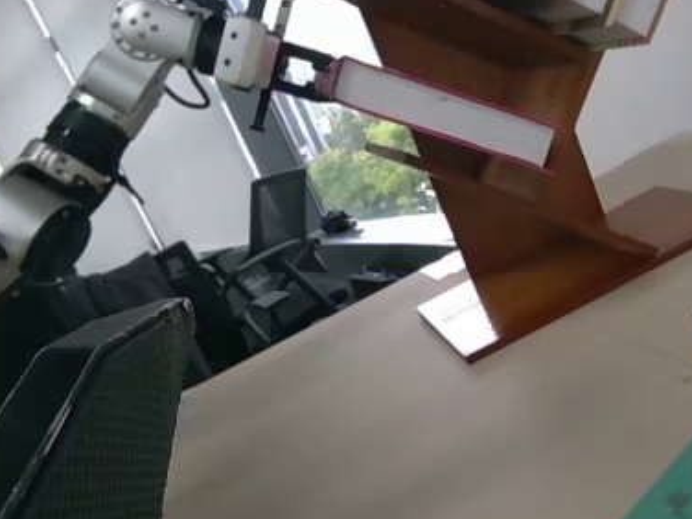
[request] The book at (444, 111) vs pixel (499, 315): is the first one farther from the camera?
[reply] nope
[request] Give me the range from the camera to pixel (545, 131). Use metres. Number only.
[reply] 0.501
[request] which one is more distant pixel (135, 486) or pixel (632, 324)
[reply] pixel (632, 324)
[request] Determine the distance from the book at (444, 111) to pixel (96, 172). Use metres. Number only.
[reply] 0.271
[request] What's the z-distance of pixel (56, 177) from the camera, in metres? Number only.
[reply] 0.548
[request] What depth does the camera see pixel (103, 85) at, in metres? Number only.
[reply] 0.553
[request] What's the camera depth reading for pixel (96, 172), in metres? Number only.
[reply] 0.564
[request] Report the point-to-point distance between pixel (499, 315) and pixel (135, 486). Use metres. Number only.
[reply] 0.562
